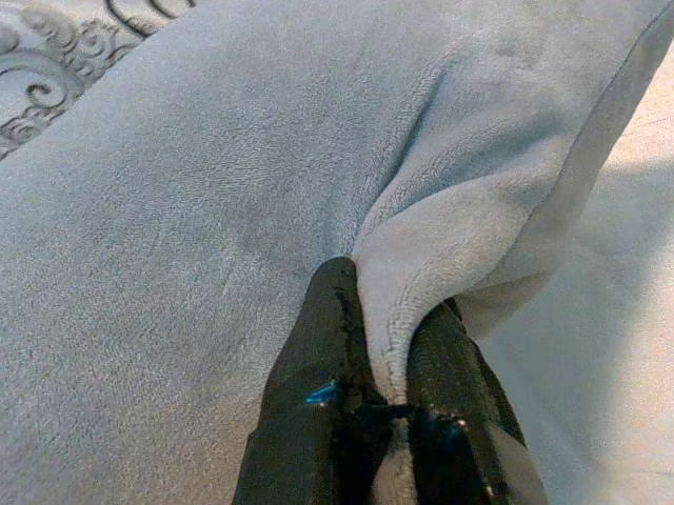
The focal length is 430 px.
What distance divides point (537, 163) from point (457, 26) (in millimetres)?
51

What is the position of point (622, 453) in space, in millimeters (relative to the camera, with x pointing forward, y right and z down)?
(210, 141, 99)

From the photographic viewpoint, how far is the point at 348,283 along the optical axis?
7.8 centimetres

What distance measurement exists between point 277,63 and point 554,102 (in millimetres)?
80

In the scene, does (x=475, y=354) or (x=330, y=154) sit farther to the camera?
(x=330, y=154)

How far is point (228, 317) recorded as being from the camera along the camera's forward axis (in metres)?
0.096

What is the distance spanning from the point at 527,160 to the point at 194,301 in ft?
0.291

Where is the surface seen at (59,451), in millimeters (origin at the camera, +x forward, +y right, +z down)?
(79, -51, 37)

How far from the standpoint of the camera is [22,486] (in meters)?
0.076

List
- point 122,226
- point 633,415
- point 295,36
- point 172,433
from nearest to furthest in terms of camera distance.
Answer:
1. point 172,433
2. point 122,226
3. point 295,36
4. point 633,415

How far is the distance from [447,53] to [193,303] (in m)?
0.098

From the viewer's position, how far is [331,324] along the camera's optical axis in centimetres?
6.8

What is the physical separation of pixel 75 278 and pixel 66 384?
2.4 centimetres

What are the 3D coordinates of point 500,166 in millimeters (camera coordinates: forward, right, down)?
(107, 42, -21)

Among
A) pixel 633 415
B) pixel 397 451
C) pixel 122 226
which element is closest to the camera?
pixel 397 451

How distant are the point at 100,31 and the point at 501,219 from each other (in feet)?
1.317

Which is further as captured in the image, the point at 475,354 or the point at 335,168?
the point at 335,168

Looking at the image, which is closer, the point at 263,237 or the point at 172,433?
the point at 172,433

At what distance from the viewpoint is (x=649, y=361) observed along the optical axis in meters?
0.231

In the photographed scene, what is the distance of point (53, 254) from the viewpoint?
9.9cm

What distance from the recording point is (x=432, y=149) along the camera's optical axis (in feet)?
0.358

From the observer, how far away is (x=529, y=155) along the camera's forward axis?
0.363ft

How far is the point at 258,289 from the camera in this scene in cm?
10.1
